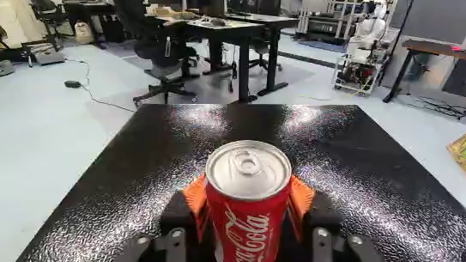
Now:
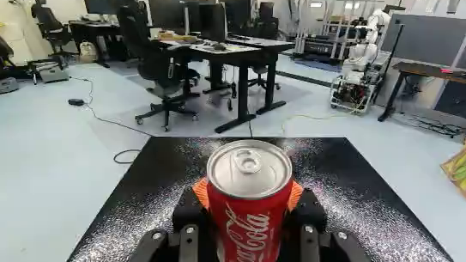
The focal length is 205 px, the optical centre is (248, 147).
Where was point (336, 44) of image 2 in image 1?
[342, 22]
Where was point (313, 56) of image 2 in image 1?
[317, 36]
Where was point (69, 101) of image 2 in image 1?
[66, 83]
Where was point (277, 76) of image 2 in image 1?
[279, 57]
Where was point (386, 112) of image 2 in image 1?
[392, 93]
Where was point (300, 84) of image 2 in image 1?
[303, 65]
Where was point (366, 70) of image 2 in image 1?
[372, 48]
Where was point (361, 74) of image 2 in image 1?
[368, 52]
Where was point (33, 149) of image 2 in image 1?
[31, 132]
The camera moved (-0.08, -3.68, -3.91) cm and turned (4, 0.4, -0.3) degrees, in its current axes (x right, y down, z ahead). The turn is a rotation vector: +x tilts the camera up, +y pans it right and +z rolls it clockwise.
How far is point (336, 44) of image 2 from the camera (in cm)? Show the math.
In image 1: (342, 22)
Lens distortion: small
With the camera's turn undone = (342, 22) rotated by (-4, -0.4, 0.3) degrees = (337, 42)
Shift in y = 42 - 44 = -2 px, too small to triangulate
Estimated depth ≈ 524.3 cm
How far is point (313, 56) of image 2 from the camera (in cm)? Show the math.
In image 1: (317, 36)
Lens distortion: small
With the camera's turn undone = (317, 36) rotated by (-4, -0.4, 0.3) degrees = (314, 54)
Shift in y = 54 - 56 = -2 px, too small to triangulate
Estimated depth ≈ 560.3 cm
